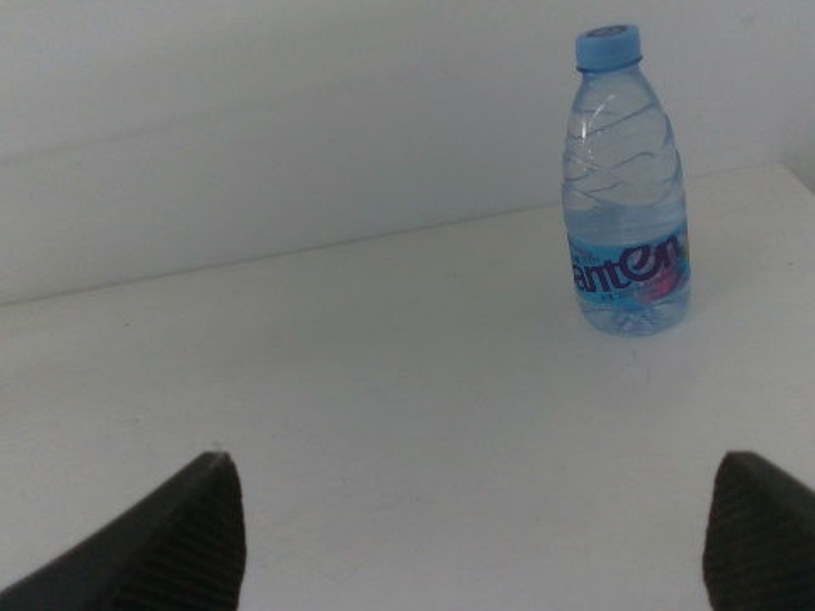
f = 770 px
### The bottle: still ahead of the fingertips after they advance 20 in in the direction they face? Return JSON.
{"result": false}

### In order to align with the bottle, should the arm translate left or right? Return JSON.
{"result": "right"}

